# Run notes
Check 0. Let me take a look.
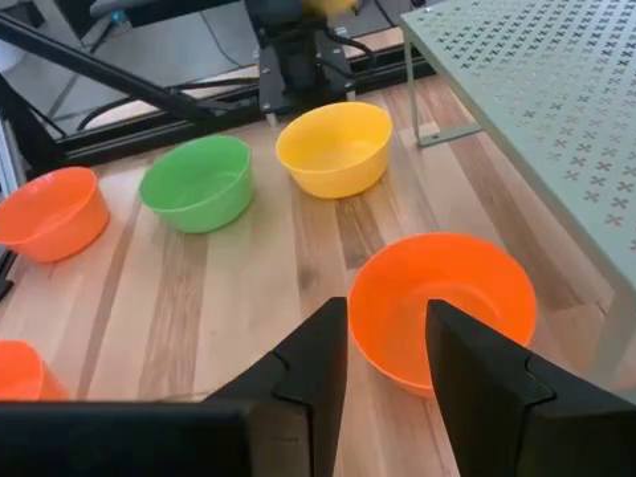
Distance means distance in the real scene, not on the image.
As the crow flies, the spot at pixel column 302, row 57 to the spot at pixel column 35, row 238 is 14.0 inches.
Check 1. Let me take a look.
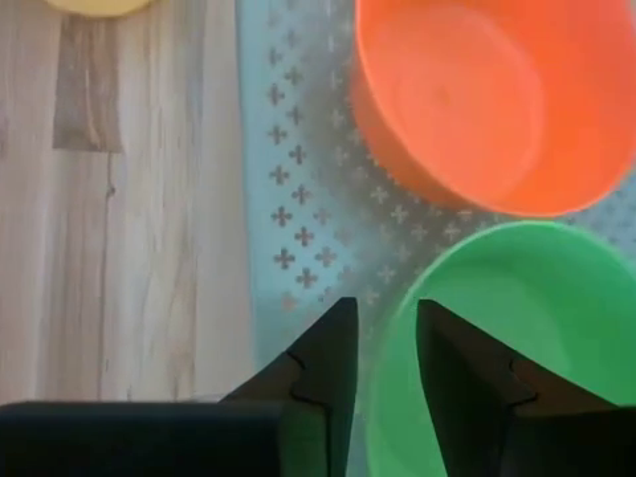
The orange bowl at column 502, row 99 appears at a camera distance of 7.4 inches.
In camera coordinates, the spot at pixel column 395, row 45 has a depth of 7.0 inches.
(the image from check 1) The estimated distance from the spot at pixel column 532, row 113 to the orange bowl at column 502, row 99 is 0.6 inches.
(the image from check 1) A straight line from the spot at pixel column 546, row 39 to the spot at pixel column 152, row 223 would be 9.5 inches long.
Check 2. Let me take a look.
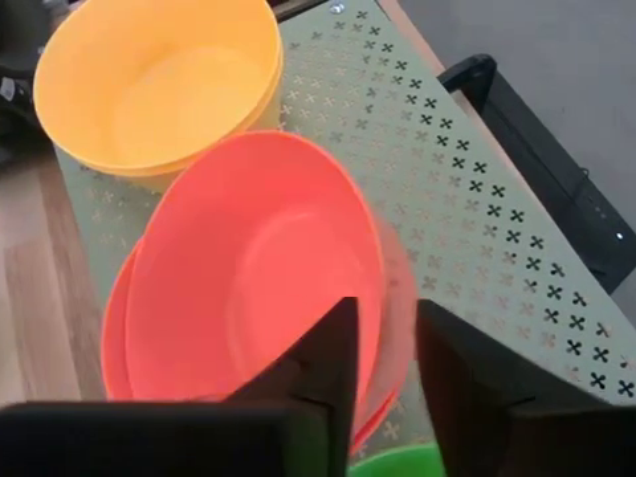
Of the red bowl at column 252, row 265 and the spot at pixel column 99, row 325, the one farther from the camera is the spot at pixel column 99, row 325.
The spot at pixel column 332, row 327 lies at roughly 3.4 inches from the camera.
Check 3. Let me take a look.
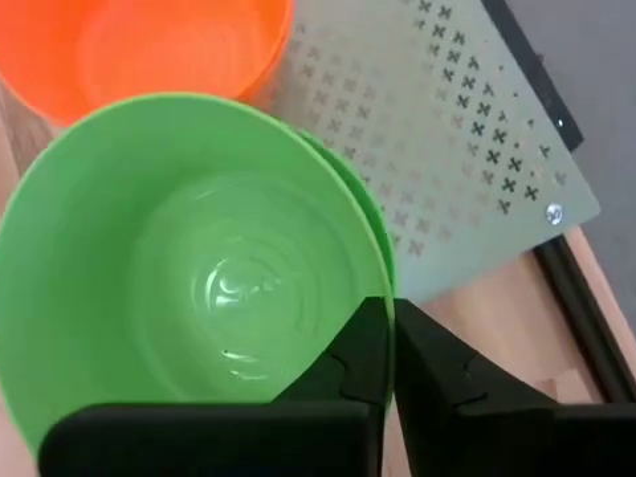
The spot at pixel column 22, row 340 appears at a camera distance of 4.6 inches.
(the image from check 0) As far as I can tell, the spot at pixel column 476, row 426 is 2.9 inches from the camera.
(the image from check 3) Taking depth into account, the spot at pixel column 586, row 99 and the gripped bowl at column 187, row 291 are 48.7 inches apart.
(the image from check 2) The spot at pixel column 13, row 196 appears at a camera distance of 16.8 inches.
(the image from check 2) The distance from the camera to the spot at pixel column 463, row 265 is 7.9 inches.
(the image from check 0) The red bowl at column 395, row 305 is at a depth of 12.8 inches.
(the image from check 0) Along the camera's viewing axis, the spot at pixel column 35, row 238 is 17.4 inches out.
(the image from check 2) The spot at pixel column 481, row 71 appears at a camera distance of 14.5 inches.
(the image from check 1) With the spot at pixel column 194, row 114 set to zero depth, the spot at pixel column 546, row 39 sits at -4.7 inches.
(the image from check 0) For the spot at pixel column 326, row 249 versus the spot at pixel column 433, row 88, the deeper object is the spot at pixel column 433, row 88.
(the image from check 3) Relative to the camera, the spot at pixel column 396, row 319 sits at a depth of 3.6 inches.
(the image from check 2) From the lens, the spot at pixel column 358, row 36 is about 10.3 inches away.
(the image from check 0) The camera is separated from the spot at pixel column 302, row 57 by 21.2 inches.
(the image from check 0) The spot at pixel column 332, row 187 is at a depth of 16.4 inches.
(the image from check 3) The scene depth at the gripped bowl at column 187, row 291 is 5.6 inches.
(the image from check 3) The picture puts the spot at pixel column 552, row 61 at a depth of 42.8 inches.
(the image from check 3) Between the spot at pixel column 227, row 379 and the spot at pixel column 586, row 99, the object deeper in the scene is the spot at pixel column 586, row 99.
